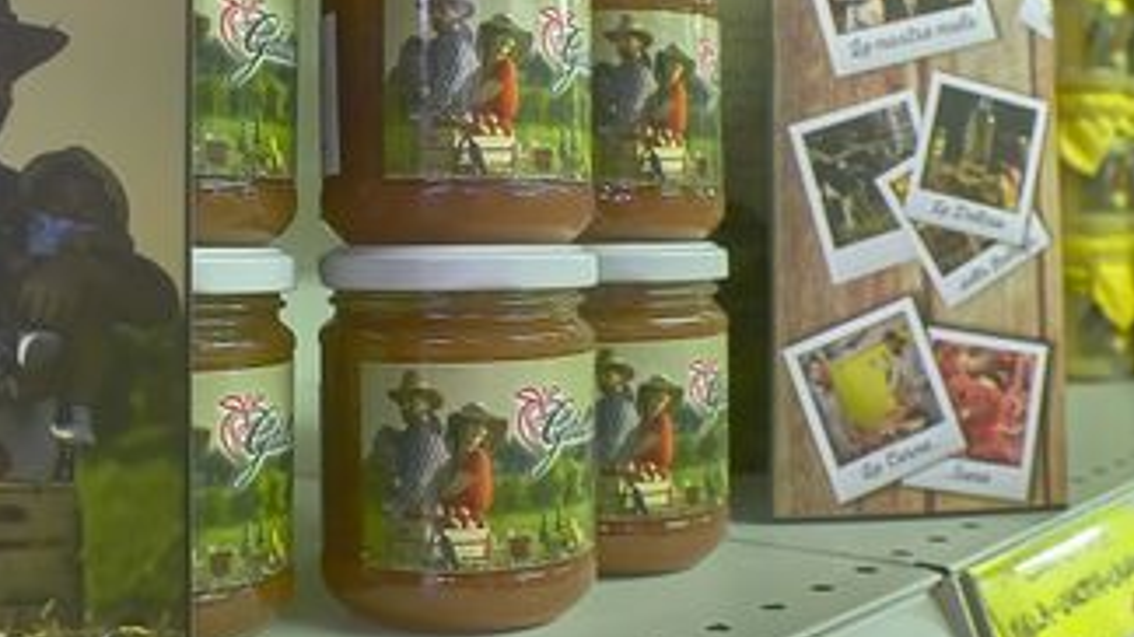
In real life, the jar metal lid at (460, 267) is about 7 cm long.
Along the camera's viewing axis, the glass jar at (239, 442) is 57 cm out.
